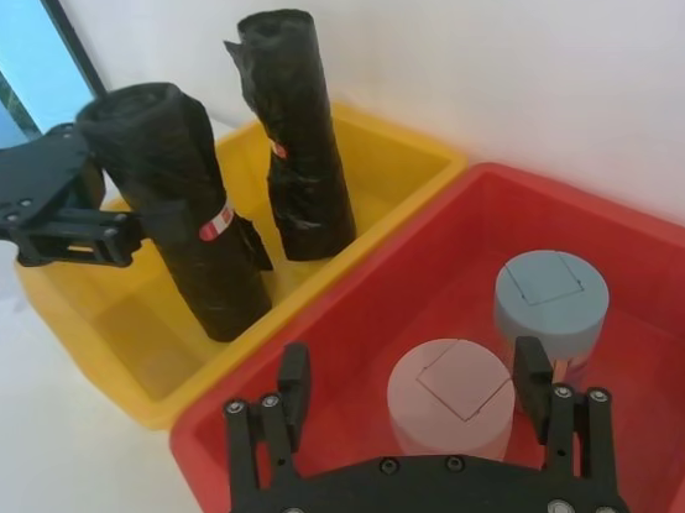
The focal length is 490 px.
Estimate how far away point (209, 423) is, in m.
0.206
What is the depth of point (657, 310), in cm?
27.7
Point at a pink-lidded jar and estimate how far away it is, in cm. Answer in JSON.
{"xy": [450, 401], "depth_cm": 18.4}
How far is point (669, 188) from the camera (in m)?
0.264
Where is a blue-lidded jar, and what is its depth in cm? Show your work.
Location: (552, 299)
Endpoints: (497, 278), (601, 326)
Span in the image = sqrt((601 - 497)**2 + (326 - 278)**2) = 115 px
True span ~ 4.9 cm
Distance = focal length * true span / span in the image = 490 * 4.9 / 115 = 20.9 cm
